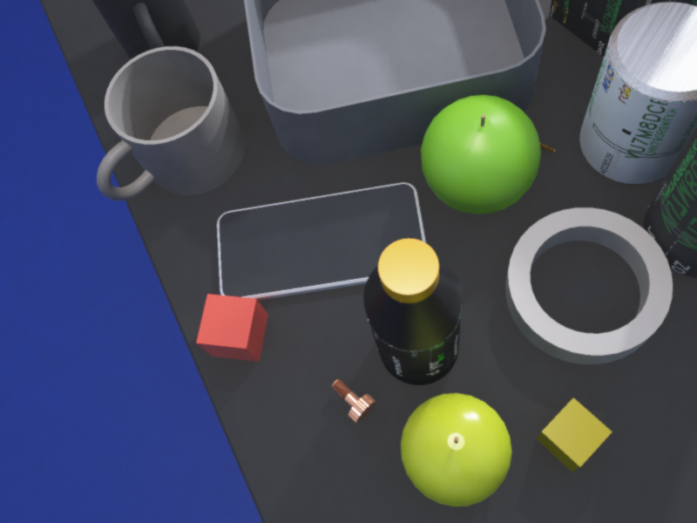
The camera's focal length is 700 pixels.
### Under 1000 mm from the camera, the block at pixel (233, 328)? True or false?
True

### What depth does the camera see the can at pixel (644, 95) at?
417 mm

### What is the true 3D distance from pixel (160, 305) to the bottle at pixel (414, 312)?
912 mm

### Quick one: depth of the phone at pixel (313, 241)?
516 mm

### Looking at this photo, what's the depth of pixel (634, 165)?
482 mm

